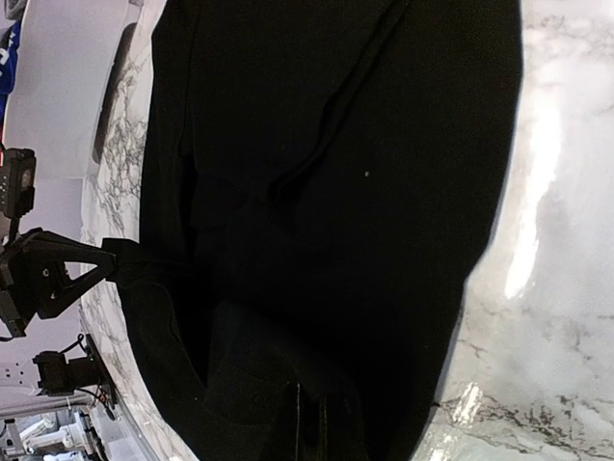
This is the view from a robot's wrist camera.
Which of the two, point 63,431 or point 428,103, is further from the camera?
point 63,431
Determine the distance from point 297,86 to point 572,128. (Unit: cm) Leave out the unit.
11.9
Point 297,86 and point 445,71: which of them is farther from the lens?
point 297,86
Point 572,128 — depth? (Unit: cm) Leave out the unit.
8.2
